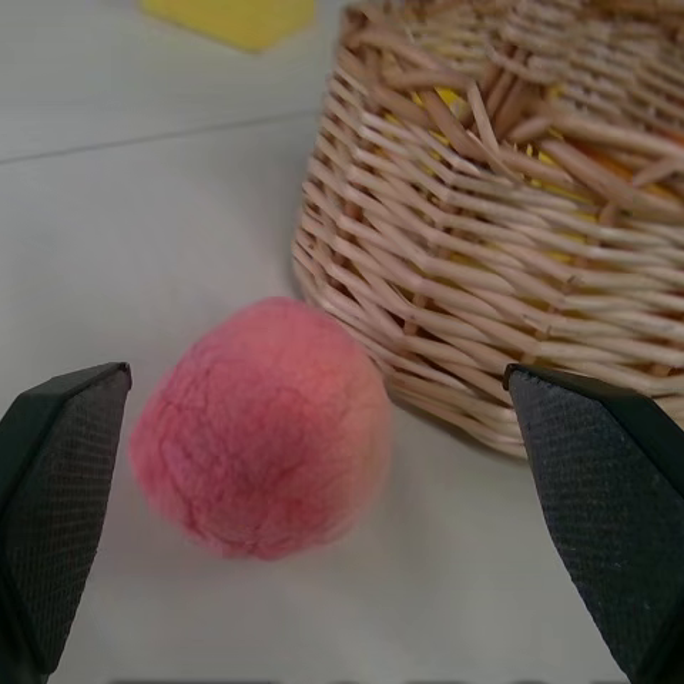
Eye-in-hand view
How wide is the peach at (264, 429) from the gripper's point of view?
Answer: 5.9 centimetres
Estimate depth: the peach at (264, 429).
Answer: 12.6 centimetres
